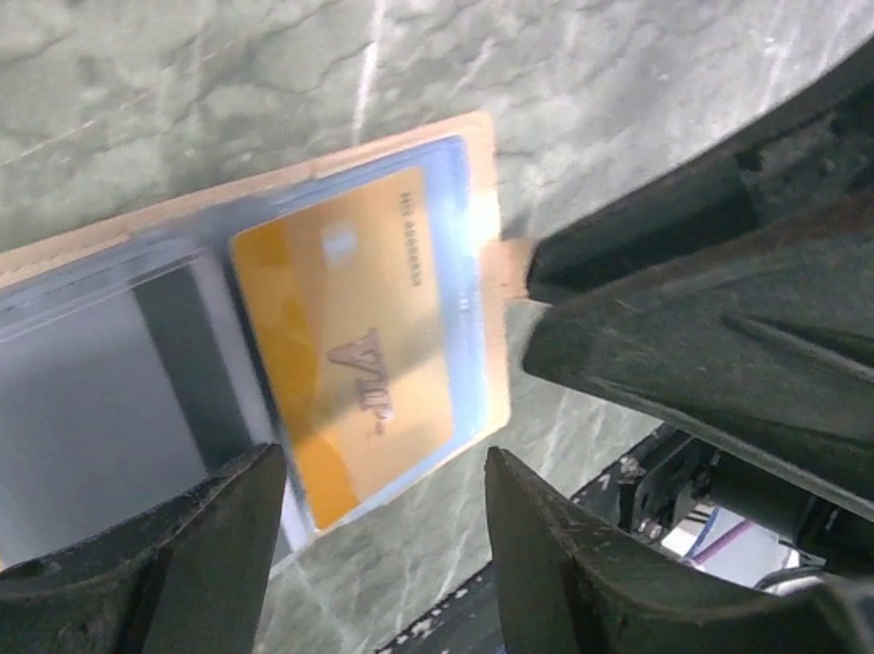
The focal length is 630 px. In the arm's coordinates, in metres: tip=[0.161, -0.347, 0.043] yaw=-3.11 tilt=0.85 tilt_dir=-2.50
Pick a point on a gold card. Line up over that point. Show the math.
Gold card: at (370, 341)
Going straight down, the gripper lands at: (341, 424)
Gap right in the picture ≈ 0.011 m
Gap up in the picture ≈ 0.021 m
Picture right, in the arm's axes = (cos(yaw), sin(yaw)) = (cos(-3.11), sin(-3.11)) = (-1.000, -0.032)
Picture up, in the arm's axes = (-sin(yaw), cos(yaw)) = (0.032, -1.000)
Move = gap right × picture right + gap up × picture up = 0.011 × (-1.000, -0.032) + 0.021 × (0.032, -1.000) = (-0.010, -0.021) m
Goal = tip + move = (0.161, -0.347) + (-0.010, -0.021) = (0.151, -0.368) m
Distance to move = √((-0.010)² + (-0.021)²) = 0.023 m
Lined up already (within 0.02 m)? 0.023 ≥ 0.02, so no
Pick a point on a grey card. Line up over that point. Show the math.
Grey card: at (61, 420)
Going straight down, the gripper lands at: (341, 424)
Gap right in the picture ≈ -0.064 m
Gap up in the picture ≈ 0.022 m
Picture right, in the arm's axes = (cos(yaw), sin(yaw)) = (cos(-3.11), sin(-3.11)) = (-1.000, -0.032)
Picture up, in the arm's axes = (-sin(yaw), cos(yaw)) = (0.032, -1.000)
Move = gap right × picture right + gap up × picture up = -0.064 × (-1.000, -0.032) + 0.022 × (0.032, -1.000) = (0.065, -0.020) m
Goal = tip + move = (0.161, -0.347) + (0.065, -0.020) = (0.226, -0.367) m
Distance to move = √(0.065² + (-0.020)²) = 0.068 m
Lined up already (within 0.02 m)? 0.068 ≥ 0.02, so no
